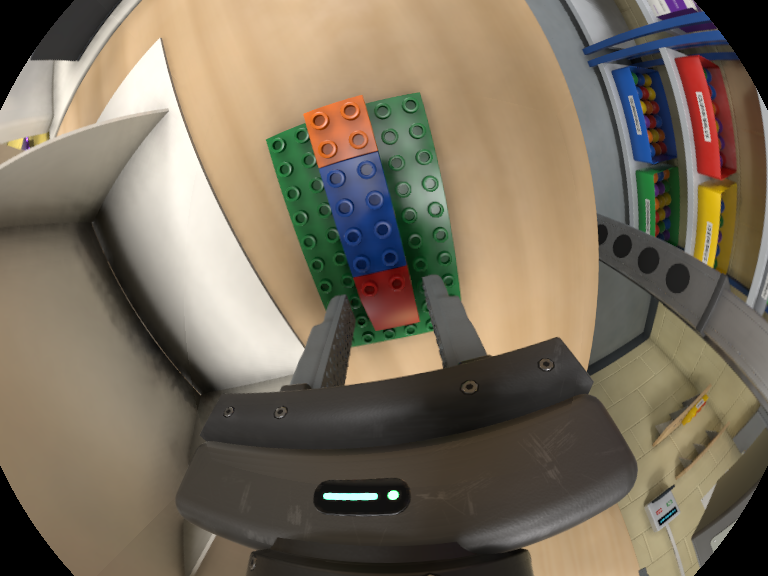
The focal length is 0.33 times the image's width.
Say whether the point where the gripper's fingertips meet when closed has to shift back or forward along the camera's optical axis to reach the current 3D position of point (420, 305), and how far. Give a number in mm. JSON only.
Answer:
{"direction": "forward", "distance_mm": 23}

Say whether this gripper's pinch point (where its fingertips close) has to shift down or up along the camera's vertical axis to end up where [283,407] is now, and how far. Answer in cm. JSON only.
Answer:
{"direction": "down", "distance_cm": 2.6}

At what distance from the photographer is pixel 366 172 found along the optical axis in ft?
0.390

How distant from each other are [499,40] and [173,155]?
0.242 meters

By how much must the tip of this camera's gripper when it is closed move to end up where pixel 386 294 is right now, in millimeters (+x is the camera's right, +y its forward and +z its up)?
(-1, -2, 3)

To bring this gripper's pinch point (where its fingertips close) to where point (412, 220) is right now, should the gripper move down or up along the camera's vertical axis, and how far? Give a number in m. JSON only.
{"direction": "up", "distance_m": 0.047}

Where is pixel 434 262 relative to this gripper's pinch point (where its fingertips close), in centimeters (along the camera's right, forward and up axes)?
(3.0, 0.9, 2.3)

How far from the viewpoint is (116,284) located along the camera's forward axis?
0.169 meters

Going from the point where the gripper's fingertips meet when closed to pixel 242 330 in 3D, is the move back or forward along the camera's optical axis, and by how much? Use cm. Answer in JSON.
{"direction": "forward", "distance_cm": 4.1}

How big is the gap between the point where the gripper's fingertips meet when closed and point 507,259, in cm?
9.1

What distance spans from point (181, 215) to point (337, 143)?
138 millimetres

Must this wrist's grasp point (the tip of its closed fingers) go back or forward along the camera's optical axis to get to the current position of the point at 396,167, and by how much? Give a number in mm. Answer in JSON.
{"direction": "back", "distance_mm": 18}

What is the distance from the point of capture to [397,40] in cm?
10.2

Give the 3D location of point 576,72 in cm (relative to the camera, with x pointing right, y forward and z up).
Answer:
(91.1, 63.9, 101.9)

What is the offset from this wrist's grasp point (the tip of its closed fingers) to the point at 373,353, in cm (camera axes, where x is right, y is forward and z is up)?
(-1.1, 5.2, -4.7)

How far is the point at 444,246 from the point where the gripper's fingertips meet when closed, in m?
0.049

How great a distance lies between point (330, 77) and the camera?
4.49 inches

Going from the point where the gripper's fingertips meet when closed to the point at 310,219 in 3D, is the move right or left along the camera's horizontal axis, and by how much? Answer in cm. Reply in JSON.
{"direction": "left", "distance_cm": 4.8}

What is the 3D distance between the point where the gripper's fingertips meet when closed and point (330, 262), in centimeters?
4.5

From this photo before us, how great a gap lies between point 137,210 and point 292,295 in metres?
0.171
